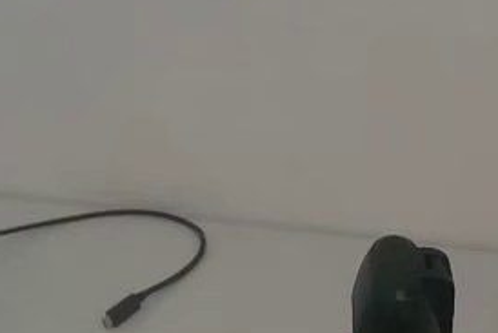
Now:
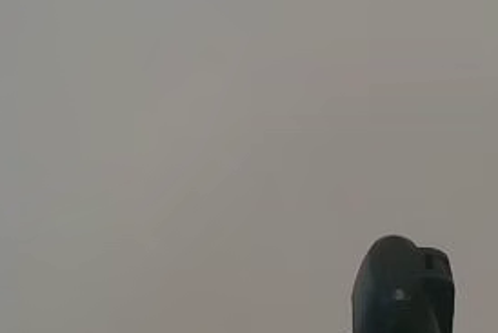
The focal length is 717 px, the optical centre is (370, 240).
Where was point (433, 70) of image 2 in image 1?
out of view
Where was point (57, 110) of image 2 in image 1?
out of view
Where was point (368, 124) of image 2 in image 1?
out of view
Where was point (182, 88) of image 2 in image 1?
out of view
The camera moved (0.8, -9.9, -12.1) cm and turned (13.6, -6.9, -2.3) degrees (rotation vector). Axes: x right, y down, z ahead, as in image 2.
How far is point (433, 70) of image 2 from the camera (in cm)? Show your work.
In image 1: out of view, so can't triangulate
Depth: about 65.1 cm
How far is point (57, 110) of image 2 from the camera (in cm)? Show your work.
In image 1: out of view, so can't triangulate
Depth: about 79.3 cm
